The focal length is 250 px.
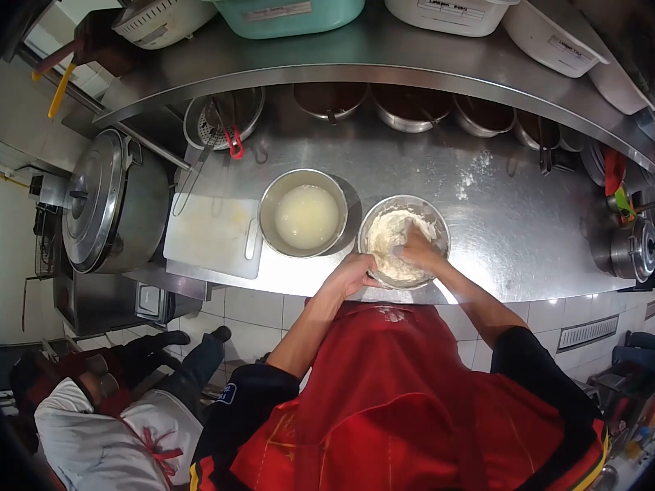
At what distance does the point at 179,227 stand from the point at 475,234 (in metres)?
0.799

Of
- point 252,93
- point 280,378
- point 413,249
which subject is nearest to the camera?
point 280,378

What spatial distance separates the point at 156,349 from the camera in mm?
1460

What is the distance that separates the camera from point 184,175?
2.150ft

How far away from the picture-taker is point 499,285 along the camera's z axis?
0.522m

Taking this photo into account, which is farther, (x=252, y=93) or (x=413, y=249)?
(x=252, y=93)

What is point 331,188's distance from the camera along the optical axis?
0.573 metres

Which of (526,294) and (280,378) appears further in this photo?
(526,294)

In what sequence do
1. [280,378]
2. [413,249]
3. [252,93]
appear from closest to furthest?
[280,378], [413,249], [252,93]

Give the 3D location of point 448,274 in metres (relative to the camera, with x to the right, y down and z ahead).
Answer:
(0.212, 0.055, 0.408)

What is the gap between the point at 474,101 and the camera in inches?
19.09

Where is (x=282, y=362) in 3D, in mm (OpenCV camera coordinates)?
(-78, 200, 391)

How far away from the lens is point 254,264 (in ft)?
1.986

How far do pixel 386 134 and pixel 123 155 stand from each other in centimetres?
78.1

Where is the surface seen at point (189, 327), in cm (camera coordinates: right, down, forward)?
(-96.4, 58.2, 149.9)

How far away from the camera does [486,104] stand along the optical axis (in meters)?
0.471

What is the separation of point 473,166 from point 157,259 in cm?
118.8

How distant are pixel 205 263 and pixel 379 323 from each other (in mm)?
467

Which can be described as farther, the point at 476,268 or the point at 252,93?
the point at 252,93

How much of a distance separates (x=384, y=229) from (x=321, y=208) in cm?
15.0

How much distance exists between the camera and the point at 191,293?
36.20 inches

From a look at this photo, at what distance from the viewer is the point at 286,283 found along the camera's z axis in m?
0.675

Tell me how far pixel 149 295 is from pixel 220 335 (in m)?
0.530
